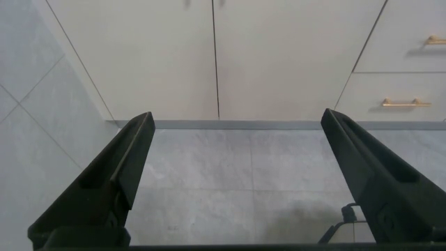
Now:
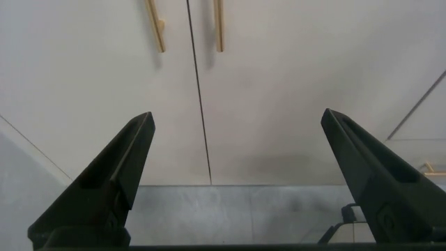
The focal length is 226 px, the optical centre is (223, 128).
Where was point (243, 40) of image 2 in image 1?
out of view
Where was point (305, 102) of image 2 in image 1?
[286, 35]
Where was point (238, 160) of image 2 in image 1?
[240, 90]
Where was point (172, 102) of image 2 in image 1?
[197, 32]
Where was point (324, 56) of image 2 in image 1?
out of view
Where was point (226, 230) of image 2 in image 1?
[229, 158]
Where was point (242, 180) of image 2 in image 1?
[243, 113]
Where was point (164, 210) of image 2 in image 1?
[180, 144]
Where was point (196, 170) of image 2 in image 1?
[209, 100]
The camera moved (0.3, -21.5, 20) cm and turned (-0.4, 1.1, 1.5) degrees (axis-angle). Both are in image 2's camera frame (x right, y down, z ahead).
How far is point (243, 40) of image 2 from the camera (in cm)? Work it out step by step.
Same point in image 1: out of view, so can't triangulate
Estimated depth: about 31.4 cm
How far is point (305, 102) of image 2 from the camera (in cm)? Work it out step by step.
Same point in image 1: (286, 35)
Lens distortion: small
With the camera's turn undone = (286, 35) rotated by (0.4, -1.1, -1.5) degrees = (279, 32)
Parallax in y = 32 - 102 = -70 px
Pixels from centre = 32 - 128 = -96 px
Depth = (focal length * move down - pixels from centre * move ahead) / parallax = (226 * (-21.5) - (-96) * 20) / (-70) = (-4859 - (-1920)) / (-70) = -2939 / (-70) = 42.0 cm
